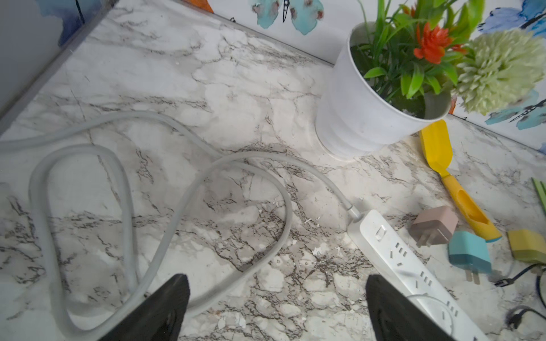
(1) how far apart the point at <335, 115> and the point at <443, 255>
Measure in centimeters. No need to be exact.
Solution: 25
(2) closest to cam between the point at <434, 59> and the point at <115, 217>?
Solution: point at <434, 59>
(3) How far does the point at <417, 247> lie from the point of view of this shot in centimeters? No need to be exact.
Solution: 27
